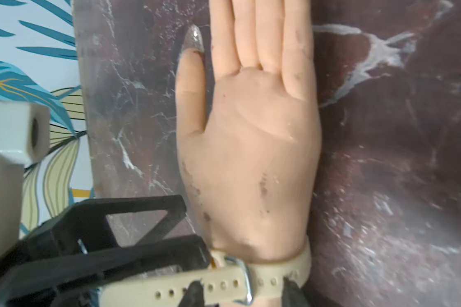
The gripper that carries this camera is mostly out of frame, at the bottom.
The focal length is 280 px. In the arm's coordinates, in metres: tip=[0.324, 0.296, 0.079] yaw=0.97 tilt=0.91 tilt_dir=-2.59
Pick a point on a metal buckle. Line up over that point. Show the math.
Metal buckle: pixel (249, 285)
Spot straight below the gripper: (345, 234)
Offset right in the image: about -0.016 m
Offset up in the image: about -0.012 m
Image right, in the arm's axes = (cos(yaw), sin(yaw)) = (cos(0.97), sin(0.97)) = (0.565, 0.825)
Image up, in the arm's axes = (-sin(yaw), cos(yaw)) = (-0.825, 0.565)
Move = offset right * image right + offset up * image up = -0.016 * (0.565, 0.825) + (-0.012) * (-0.825, 0.565) = (0.001, -0.020) m
New position = tip + move = (0.324, 0.296) + (0.001, -0.020) = (0.325, 0.276) m
Distance to move = sqrt(0.001^2 + (-0.020)^2) = 0.02002 m
Lined up to begin with (within 0.02 m)? 0.02002 >= 0.02, so no
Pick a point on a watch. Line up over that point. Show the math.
Watch: pixel (273, 273)
Spot straight below the gripper: (345, 234)
Offset right in the image: about -0.012 m
Offset up in the image: about -0.009 m
Image right, in the arm's axes = (cos(yaw), sin(yaw)) = (cos(0.97), sin(0.97)) = (0.565, 0.825)
Image up, in the arm's axes = (-sin(yaw), cos(yaw)) = (-0.825, 0.565)
Move = offset right * image right + offset up * image up = -0.012 * (0.565, 0.825) + (-0.009) * (-0.825, 0.565) = (0.001, -0.015) m
New position = tip + move = (0.324, 0.296) + (0.001, -0.015) = (0.325, 0.281) m
Distance to move = sqrt(0.001^2 + (-0.015)^2) = 0.015 m
Lined up to begin with (within 0.02 m)? 0.015 < 0.02, so yes
